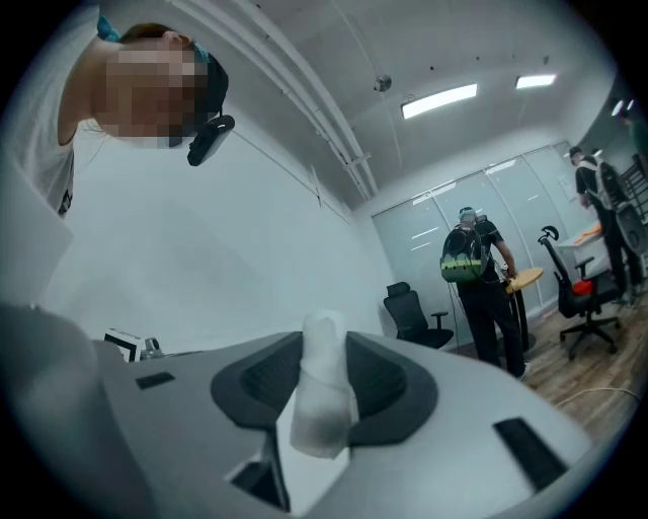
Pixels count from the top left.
In camera coordinates, the surface at (348, 217) has a depth of 2.33 m.
Looking through the camera, the surface at (379, 307) is about 2.08 m away.
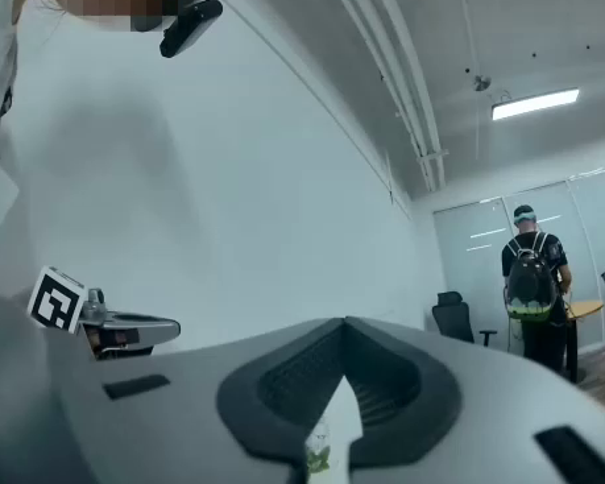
In camera coordinates, the surface at (504, 110) has a depth of 1.08 m.
Looking through the camera, the surface at (479, 187) is about 2.08 m away.
